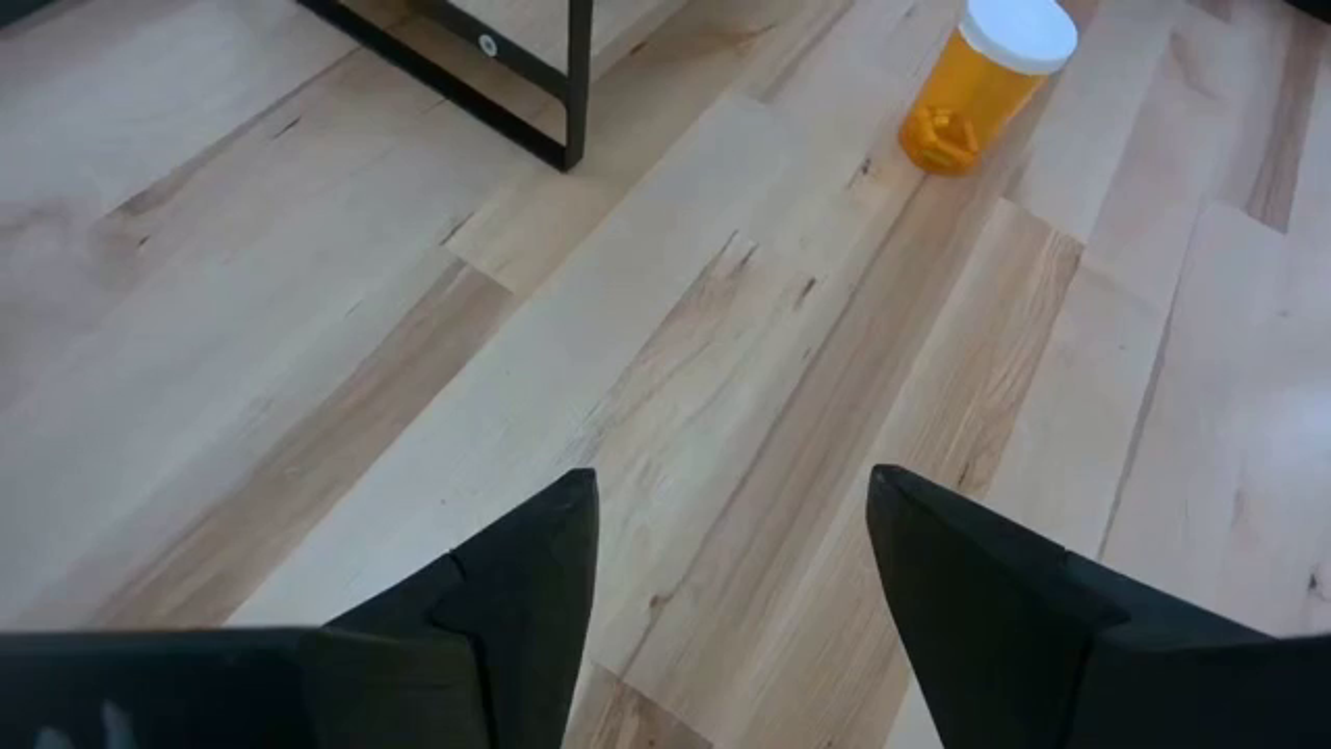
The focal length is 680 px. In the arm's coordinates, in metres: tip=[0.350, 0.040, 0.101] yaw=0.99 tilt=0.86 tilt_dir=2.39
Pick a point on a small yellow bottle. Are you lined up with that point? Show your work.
Small yellow bottle: at (1009, 48)
Going straight down, the gripper lands at: (638, 611)
Offset right in the image ~ 0.123 m
Offset up in the image ~ 0.192 m
Image right, in the arm's axes = (cos(yaw), sin(yaw)) = (cos(0.99), sin(0.99)) = (0.549, 0.836)
Image up, in the arm's axes = (-sin(yaw), cos(yaw)) = (-0.836, 0.549)
Move = offset right * image right + offset up * image up = 0.123 * (0.549, 0.836) + 0.192 * (-0.836, 0.549) = (-0.093, 0.208) m
Goal = tip + move = (0.350, 0.040) + (-0.093, 0.208) = (0.257, 0.248) m
Length of the move = sqrt((-0.093)**2 + 0.208**2) = 0.228 m
Lined up (within 0.02 m)? 0.228 >= 0.02, so no
